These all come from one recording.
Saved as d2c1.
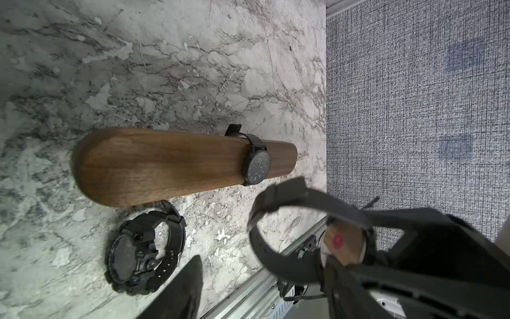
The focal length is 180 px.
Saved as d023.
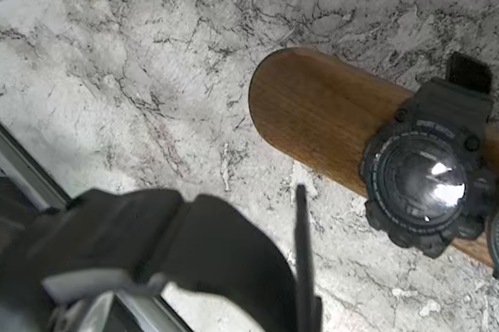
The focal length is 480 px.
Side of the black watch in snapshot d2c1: left.
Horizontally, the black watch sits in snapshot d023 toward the right.
